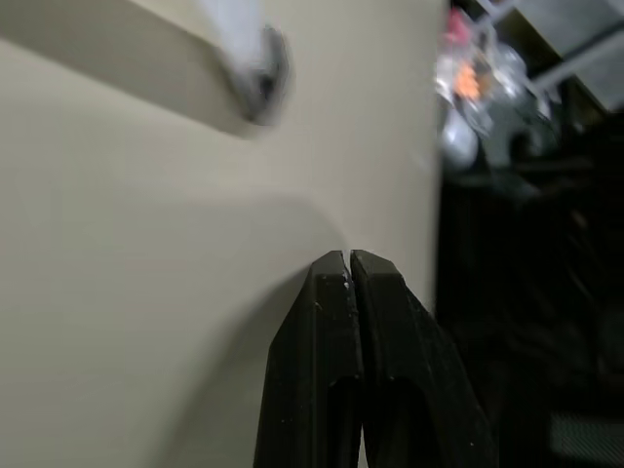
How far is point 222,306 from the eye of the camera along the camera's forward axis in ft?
0.276

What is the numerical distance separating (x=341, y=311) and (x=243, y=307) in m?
0.027

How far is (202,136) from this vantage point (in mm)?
91

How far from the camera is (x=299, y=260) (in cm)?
9.9

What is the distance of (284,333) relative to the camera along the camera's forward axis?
6.9cm

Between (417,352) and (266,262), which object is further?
(266,262)

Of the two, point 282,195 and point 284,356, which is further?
point 282,195

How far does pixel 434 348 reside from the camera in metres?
0.066

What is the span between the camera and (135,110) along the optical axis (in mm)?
84

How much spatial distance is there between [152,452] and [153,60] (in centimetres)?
8.2

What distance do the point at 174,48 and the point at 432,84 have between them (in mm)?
118

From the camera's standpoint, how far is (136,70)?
8.5 centimetres

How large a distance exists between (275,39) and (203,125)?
32 millimetres

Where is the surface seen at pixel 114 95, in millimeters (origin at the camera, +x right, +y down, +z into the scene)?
(-43, -30, 82)

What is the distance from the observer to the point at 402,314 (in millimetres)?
70

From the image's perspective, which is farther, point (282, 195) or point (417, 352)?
point (282, 195)

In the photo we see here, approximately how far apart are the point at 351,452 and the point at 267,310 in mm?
38

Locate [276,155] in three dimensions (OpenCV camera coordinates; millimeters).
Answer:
(-10, -21, 101)

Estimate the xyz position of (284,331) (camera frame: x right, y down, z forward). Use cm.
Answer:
(-0.5, 1.8, 7.0)

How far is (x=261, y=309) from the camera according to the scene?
9.0cm

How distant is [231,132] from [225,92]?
1.0 cm
